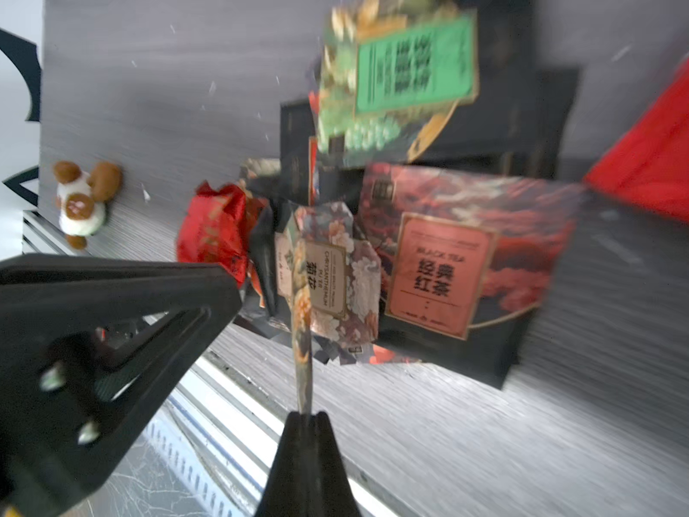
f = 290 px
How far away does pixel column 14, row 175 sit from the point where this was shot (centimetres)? approx. 44.1 centimetres
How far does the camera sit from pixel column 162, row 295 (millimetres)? approx. 96 millimetres
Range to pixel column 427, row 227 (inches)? approx. 5.0 inches
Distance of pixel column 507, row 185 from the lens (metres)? approx. 0.114 metres
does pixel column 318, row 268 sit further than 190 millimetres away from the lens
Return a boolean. false
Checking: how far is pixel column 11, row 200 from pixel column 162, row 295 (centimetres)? approx. 63.2 centimetres
